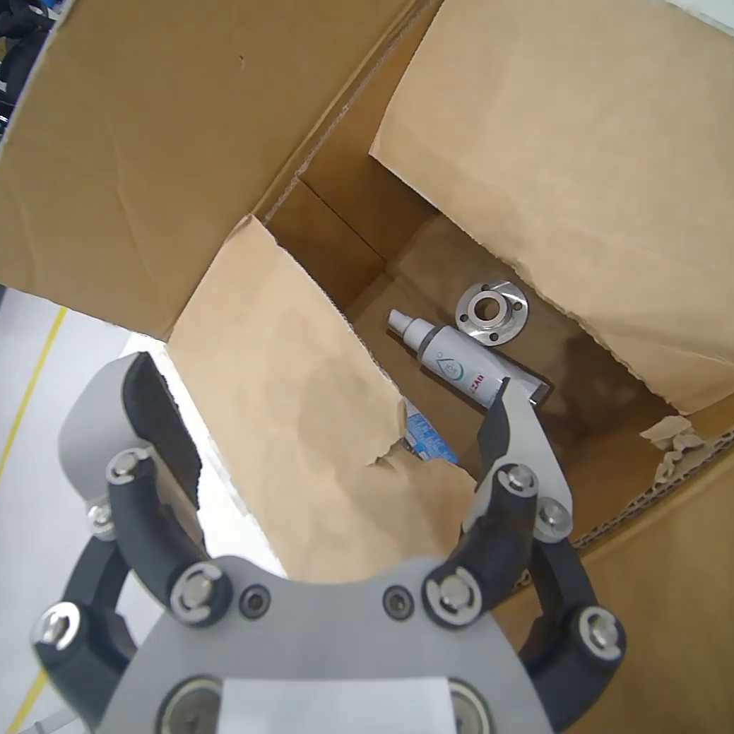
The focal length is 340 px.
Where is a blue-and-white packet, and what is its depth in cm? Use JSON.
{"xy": [429, 435], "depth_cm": 30.2}
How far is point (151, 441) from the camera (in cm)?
9.4
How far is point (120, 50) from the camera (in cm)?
15.1
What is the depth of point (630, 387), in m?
0.230
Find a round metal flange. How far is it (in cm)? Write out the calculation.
Pixel: (493, 314)
Opposite edges: (464, 292), (522, 330)
Size in the image = √((522 − 464)² + (330 − 292)²) = 69 px
Physical size ≈ 5.8 cm
Depth = focal length × physical size / size in the image = 340 × 5.8 / 69 = 28.6 cm
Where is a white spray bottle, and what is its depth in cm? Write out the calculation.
Pixel: (453, 357)
Opposite edges: (449, 383), (476, 340)
Size in the image = √((476 − 449)² + (383 − 340)²) = 51 px
Physical size ≈ 3.9 cm
Depth = focal length × physical size / size in the image = 340 × 3.9 / 51 = 26.0 cm
